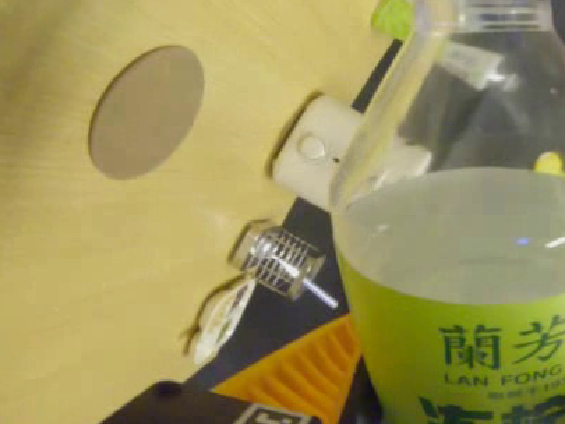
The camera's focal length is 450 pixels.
Prompt: Which would the camera see as farther away: the bottle seen at [486, 214] or the round brown coaster seen at [147, 110]? Use a full sentence.
Response: Ranking the bottle seen at [486, 214] and the round brown coaster seen at [147, 110] by depth, the farther comes out as the round brown coaster.

Prompt: How far does the spot at [218, 17] lie from the point of view of this shot? Tell me briefly.
Response: The depth of the spot at [218, 17] is 0.358 meters.

Prompt: The spot at [540, 278] — depth? Use a full sentence.
Response: The distance from the camera to the spot at [540, 278] is 0.072 meters.

Prompt: Which of the spot at [512, 158] and the spot at [276, 99] is the camera farther from? Use a full sentence.
Response: Comparing the spot at [276, 99] and the spot at [512, 158], the more distant object is the spot at [276, 99].

Prompt: Give the 3D distance separating the round brown coaster seen at [147, 110] and the bottle seen at [486, 214]. Use a full sentence.
Response: A straight line from the round brown coaster seen at [147, 110] to the bottle seen at [486, 214] would be 0.348 meters long.

Prompt: Depth to the spot at [349, 257], please. Tell me briefly.
Response: The spot at [349, 257] sits 0.097 meters from the camera.

